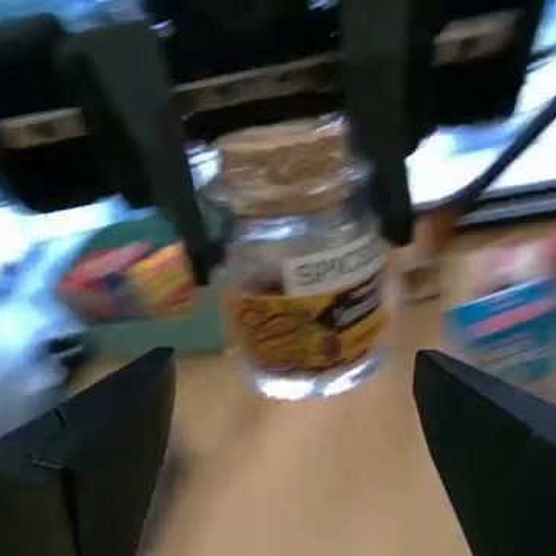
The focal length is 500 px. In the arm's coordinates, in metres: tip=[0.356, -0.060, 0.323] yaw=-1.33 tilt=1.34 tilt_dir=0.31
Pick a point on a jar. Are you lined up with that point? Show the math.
Jar: pixel (301, 278)
Spot straight below the gripper: (304, 402)
Error right in the image ≈ 0.007 m
Error up in the image ≈ 0.009 m
Image right, in the arm's axes = (cos(yaw), sin(yaw)) = (cos(-1.33), sin(-1.33)) = (0.238, -0.971)
Image up, in the arm's axes = (-sin(yaw), cos(yaw)) = (0.971, 0.238)
Move = error right · image right + error up · image up = 0.007 · (0.238, -0.971) + 0.009 · (0.971, 0.238) = (0.010, -0.005) m
New position = tip + move = (0.356, -0.060) + (0.010, -0.005) = (0.366, -0.065) m
Length of the move = √(0.010² + (-0.005)²) = 0.011 m
Lined up (within 0.02 m)? 0.011 < 0.02, so yes
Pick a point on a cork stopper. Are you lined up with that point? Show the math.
Cork stopper: pixel (292, 170)
Spot straight below the gripper: (304, 402)
Error right in the image ≈ 0.011 m (measured in the arm's xy plane; from this camera angle, the point appears left of the landing spot)
Error up in the image ≈ 0.019 m
Image right, in the arm's axes = (cos(yaw), sin(yaw)) = (cos(-1.33), sin(-1.33)) = (0.238, -0.971)
Image up, in the arm's axes = (-sin(yaw), cos(yaw)) = (0.971, 0.238)
Move = error right · image right + error up · image up = 0.011 · (0.238, -0.971) + 0.019 · (0.971, 0.238) = (0.021, -0.006) m
New position = tip + move = (0.356, -0.060) + (0.021, -0.006) = (0.377, -0.066) m
Length of the move = √(0.021² + (-0.006)²) = 0.022 m
Lined up (within 0.02 m)? 0.022 ≥ 0.02, so no
